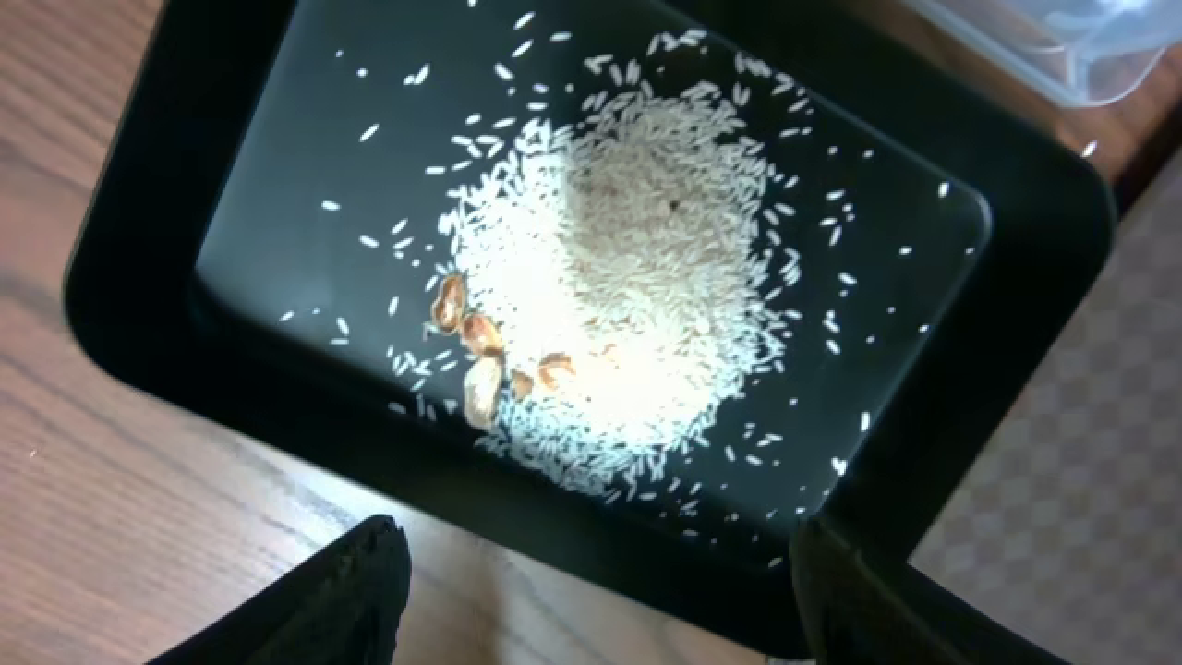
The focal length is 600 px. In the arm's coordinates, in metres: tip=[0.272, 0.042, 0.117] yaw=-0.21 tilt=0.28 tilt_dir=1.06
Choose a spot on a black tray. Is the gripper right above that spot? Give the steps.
Black tray: at (1007, 241)
Where the gripper would land: (564, 362)
Offset right in the image ≈ 0.158 m
Offset up in the image ≈ 0.044 m
Image right, in the arm's axes = (cos(yaw), sin(yaw)) = (cos(-0.21), sin(-0.21)) = (0.978, -0.208)
Image up, in the arm's axes = (-sin(yaw), cos(yaw)) = (0.208, 0.978)
Move = offset right × image right + offset up × image up = 0.158 × (0.978, -0.208) + 0.044 × (0.208, 0.978) = (0.164, 0.010) m
Target = tip + move = (0.272, 0.042) + (0.164, 0.010) = (0.436, 0.052) m
Distance to move = √(0.164² + 0.010²) = 0.164 m
Lined up (within 0.02 m)? 0.164 ≥ 0.02, so no
